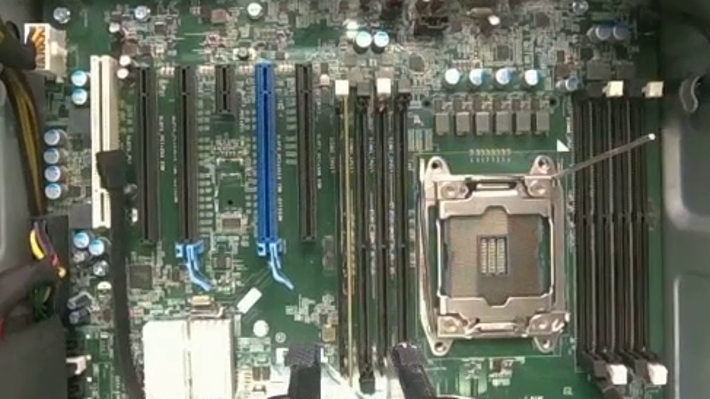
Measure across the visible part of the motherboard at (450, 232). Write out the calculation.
Real size: about 30.7 cm
Endpoints: (71, 256), (659, 220)
Apparent size = sqrt((659 - 71)^2 + (256 - 220)^2) = 589 px
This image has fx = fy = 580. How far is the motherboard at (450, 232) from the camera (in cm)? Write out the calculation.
Depth = focal length * real size / apparent size = 580 * 30.7 / 589 = 30.2 cm
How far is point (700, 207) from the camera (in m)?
0.28
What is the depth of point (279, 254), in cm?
29.9
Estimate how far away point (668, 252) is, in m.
0.30
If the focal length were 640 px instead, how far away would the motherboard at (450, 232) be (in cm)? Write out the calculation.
Depth = focal length * real size / apparent size = 640 * 30.7 / 589 = 33.4 cm
